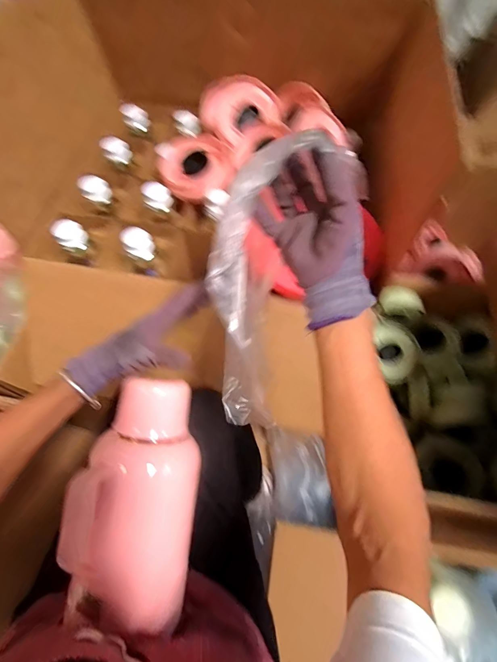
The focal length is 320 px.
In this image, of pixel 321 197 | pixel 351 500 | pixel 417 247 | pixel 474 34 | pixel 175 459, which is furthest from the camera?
pixel 474 34

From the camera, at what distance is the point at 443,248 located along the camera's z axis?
982 millimetres

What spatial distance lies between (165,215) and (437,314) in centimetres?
71.1

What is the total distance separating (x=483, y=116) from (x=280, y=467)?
5.818ft

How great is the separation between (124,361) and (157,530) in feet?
0.624

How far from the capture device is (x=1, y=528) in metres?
0.503

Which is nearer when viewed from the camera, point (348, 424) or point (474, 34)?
point (348, 424)

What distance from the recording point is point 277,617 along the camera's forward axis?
0.575 metres

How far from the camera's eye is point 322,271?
0.961 ft

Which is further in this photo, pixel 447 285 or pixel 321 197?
pixel 447 285

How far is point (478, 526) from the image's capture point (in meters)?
0.546

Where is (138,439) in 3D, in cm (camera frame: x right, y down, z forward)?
(-12.6, 12.5, 36.8)

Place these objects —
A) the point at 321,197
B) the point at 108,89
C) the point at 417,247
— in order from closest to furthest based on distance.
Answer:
the point at 321,197 < the point at 108,89 < the point at 417,247

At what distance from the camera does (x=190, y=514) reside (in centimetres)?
39.0

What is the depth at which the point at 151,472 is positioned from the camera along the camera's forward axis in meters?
0.363

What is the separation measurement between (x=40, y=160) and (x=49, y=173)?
36mm

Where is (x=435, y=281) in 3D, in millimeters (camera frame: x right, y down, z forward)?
(508, -135, 875)

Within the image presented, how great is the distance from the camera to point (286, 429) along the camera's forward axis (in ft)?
2.094

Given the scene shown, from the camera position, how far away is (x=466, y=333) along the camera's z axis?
2.564ft

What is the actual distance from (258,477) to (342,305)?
0.524 m

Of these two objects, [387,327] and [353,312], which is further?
[387,327]

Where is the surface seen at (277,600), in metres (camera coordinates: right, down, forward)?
(0.053, 0.491, 0.586)

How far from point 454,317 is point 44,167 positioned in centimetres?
92.9
